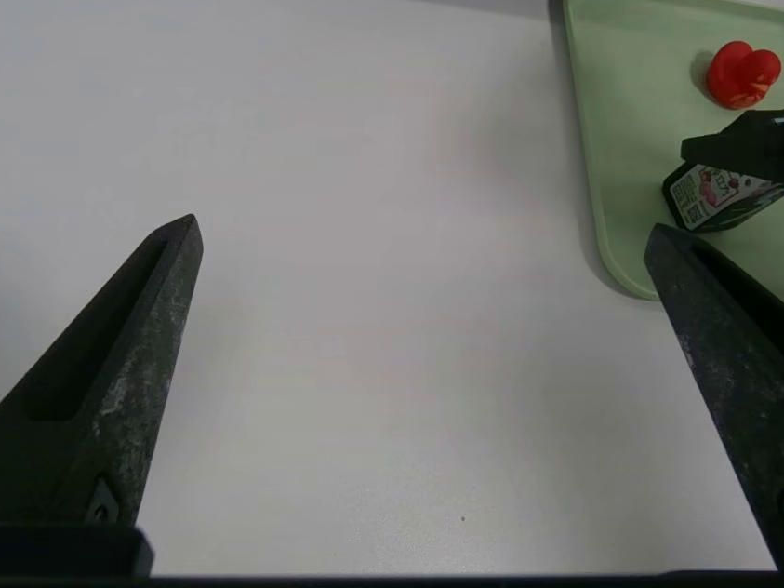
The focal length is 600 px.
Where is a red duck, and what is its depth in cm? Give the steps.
Pixel: (742, 73)
Endpoints: (715, 55), (766, 93)
Span in the image = sqrt((766 - 715)^2 + (93 - 55)^2) = 64 px
Actual span: about 4.5 cm
Depth = focal length * actual span / span in the image = 600 * 4.5 / 64 = 42.2 cm
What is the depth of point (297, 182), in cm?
35.1
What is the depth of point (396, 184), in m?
0.363
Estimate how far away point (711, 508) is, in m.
0.317
